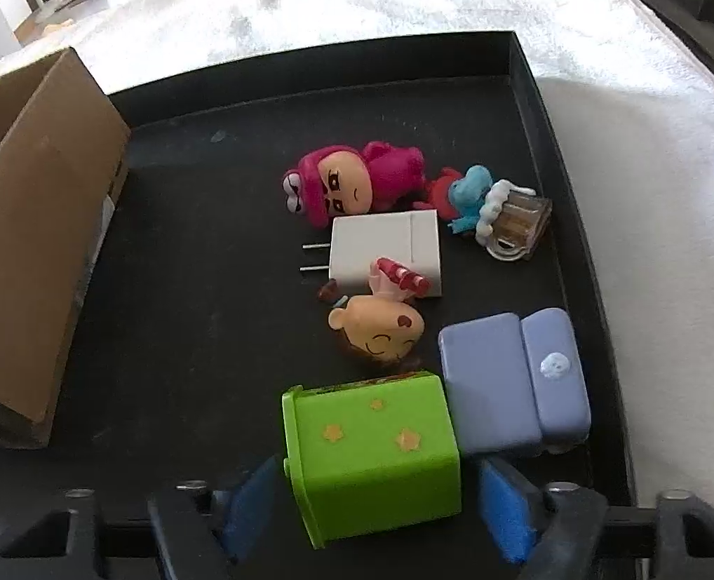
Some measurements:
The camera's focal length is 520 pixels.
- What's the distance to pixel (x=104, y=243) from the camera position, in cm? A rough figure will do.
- 27 cm
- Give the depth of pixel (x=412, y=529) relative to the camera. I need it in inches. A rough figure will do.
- 6 in
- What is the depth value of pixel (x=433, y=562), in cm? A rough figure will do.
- 15 cm
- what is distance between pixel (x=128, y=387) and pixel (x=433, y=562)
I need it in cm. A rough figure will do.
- 15 cm
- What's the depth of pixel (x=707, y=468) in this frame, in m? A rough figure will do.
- 0.14 m
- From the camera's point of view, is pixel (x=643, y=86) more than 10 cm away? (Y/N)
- Y
